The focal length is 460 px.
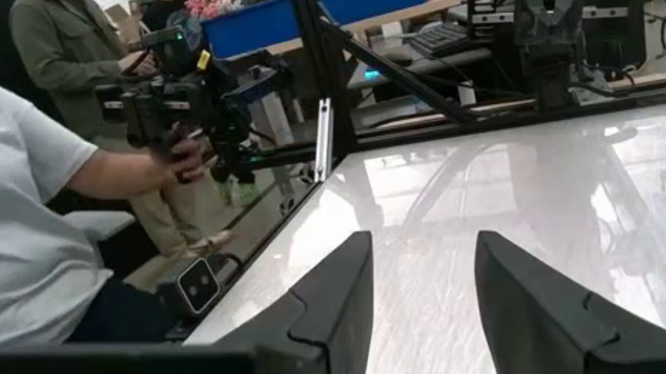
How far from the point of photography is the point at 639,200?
0.412 meters

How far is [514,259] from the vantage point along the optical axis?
0.279 ft

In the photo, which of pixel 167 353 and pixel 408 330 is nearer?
pixel 167 353

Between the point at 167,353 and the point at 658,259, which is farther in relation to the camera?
the point at 658,259

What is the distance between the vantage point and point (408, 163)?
0.703 m

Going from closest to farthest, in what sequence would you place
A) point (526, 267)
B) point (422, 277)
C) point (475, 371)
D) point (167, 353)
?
point (167, 353), point (526, 267), point (475, 371), point (422, 277)

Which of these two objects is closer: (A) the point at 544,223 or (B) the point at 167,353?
(B) the point at 167,353

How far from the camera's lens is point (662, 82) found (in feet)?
2.097

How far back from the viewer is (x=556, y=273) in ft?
0.252

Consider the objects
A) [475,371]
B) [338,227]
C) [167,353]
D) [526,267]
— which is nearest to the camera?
[167,353]

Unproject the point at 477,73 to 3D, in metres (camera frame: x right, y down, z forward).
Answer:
(0.346, -0.272, 1.064)

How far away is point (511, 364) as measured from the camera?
8.1cm

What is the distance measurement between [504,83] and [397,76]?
40.1 centimetres

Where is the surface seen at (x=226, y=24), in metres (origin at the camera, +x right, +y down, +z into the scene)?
(-0.500, -0.768, 2.211)

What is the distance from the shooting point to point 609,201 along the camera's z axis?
0.429 metres

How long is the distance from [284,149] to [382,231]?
453 mm

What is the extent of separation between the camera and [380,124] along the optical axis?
2.887 ft

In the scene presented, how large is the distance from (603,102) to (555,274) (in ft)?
2.247

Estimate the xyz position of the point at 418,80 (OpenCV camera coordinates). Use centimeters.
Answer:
(14.0, -17.3, 73.0)

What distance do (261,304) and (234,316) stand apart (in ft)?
0.094

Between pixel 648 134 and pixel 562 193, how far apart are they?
16.9 cm

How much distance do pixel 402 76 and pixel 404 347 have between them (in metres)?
0.494

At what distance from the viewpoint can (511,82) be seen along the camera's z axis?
3.259 ft
